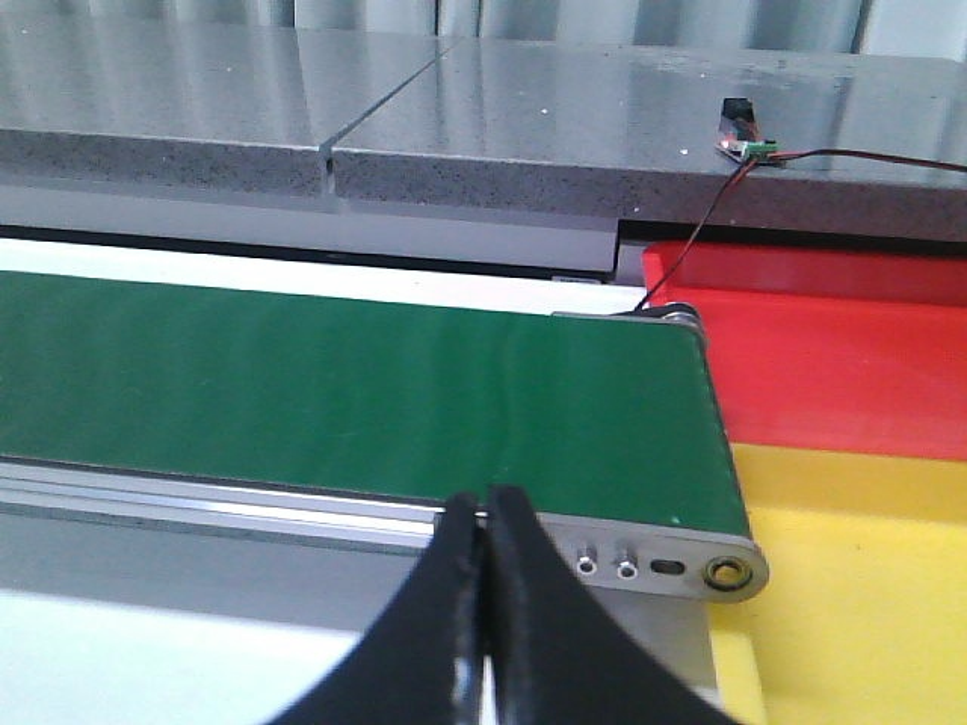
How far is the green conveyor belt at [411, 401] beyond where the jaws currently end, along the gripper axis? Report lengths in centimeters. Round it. I'd say 19 centimeters.
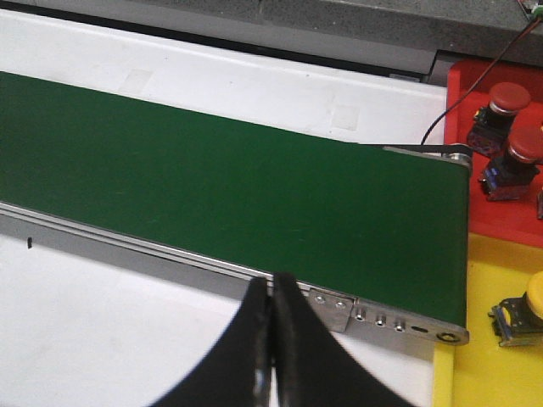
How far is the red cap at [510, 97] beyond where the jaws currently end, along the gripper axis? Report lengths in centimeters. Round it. I'd say 32 centimeters.
